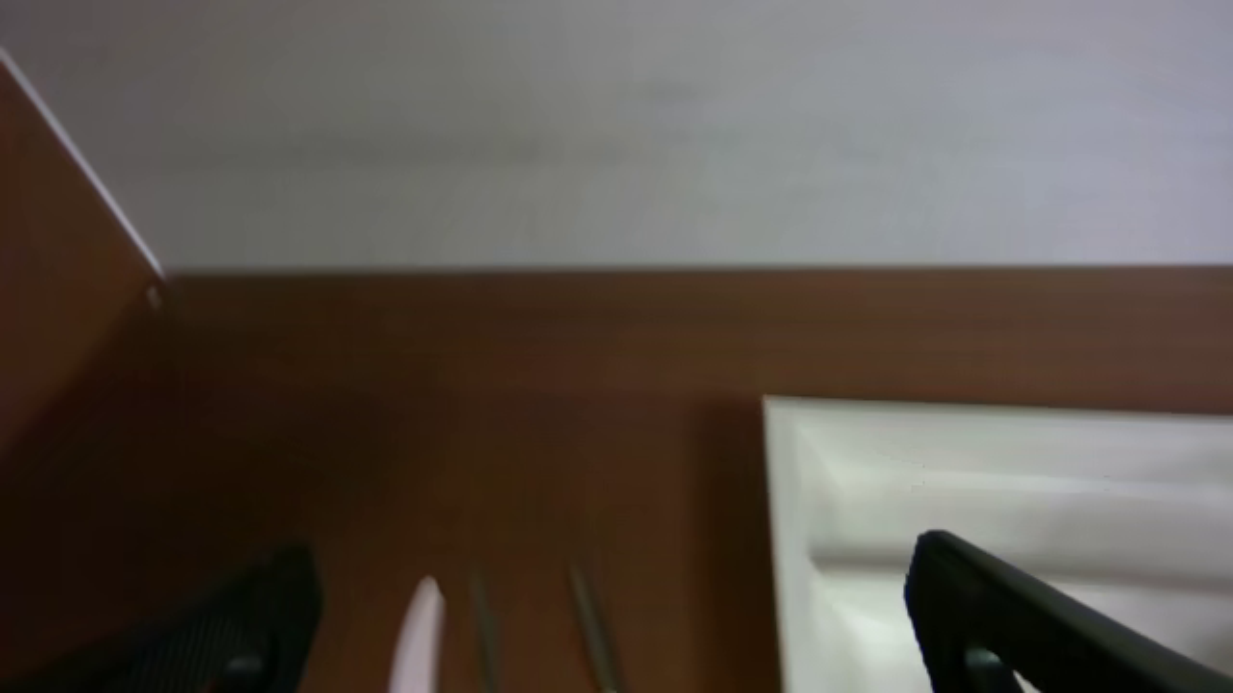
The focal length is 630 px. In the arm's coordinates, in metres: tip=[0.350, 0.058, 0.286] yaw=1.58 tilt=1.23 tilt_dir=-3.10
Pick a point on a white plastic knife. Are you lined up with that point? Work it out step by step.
White plastic knife: at (415, 645)
Spot straight below the gripper: below the image
Offset right in the image ~ -0.139 m
Offset up in the image ~ 0.087 m
Image right, in the arm's axes = (cos(yaw), sin(yaw)) = (cos(1.58), sin(1.58)) = (-0.009, 1.000)
Image up, in the arm's axes = (-sin(yaw), cos(yaw)) = (-1.000, -0.009)
Move = offset right * image right + offset up * image up = -0.139 * (-0.009, 1.000) + 0.087 * (-1.000, -0.009) = (-0.086, -0.140) m
Target = tip + move = (0.350, 0.058) + (-0.086, -0.140) = (0.264, -0.082) m
Distance to move = sqrt((-0.086)**2 + (-0.140)**2) = 0.164 m
Lined up (within 0.02 m)? 0.164 >= 0.02, so no
